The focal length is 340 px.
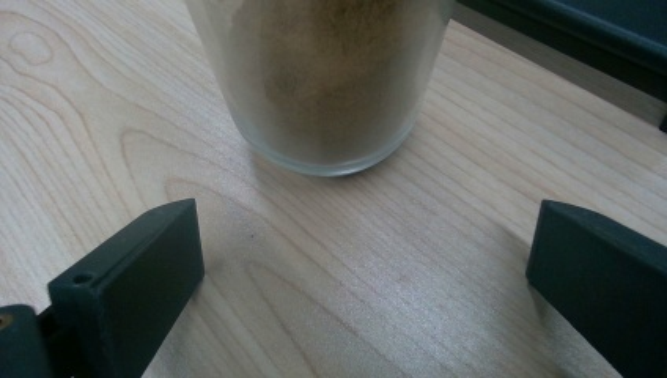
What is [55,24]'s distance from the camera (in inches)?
4.71

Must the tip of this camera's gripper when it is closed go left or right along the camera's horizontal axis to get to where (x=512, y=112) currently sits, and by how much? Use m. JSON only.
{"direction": "right", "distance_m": 0.044}

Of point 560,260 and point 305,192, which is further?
point 305,192

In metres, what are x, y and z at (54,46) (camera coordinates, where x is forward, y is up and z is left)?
(0.114, 0.048, 0.094)

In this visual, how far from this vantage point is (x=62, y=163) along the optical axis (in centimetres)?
9.3

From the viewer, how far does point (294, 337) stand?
73 mm

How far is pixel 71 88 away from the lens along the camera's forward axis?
105mm

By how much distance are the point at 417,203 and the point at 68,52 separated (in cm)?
12.3

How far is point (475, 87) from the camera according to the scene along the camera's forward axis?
105 mm

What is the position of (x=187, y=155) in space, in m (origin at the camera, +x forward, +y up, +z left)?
(0.094, 0.009, 0.040)

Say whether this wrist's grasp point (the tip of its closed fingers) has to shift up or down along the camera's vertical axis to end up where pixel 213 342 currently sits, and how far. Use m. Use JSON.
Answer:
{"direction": "down", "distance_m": 0.026}

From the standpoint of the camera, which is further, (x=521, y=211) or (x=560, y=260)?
(x=521, y=211)

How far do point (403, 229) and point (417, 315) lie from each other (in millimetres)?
20

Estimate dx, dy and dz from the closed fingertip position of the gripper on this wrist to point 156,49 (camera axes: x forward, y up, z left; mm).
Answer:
(1, 53, 68)

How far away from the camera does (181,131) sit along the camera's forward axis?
98mm

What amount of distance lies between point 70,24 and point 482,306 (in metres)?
0.158

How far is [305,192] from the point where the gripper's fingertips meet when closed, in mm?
29

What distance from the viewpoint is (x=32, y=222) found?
0.085 meters

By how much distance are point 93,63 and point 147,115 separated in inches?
1.25

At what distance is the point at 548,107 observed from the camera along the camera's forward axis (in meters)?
0.101

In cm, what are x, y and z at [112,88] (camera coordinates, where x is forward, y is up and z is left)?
(10.5, 3.1, 6.8)

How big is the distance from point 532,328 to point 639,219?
4.2 centimetres

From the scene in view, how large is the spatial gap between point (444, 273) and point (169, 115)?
8.7 centimetres

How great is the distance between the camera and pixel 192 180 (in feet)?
0.297
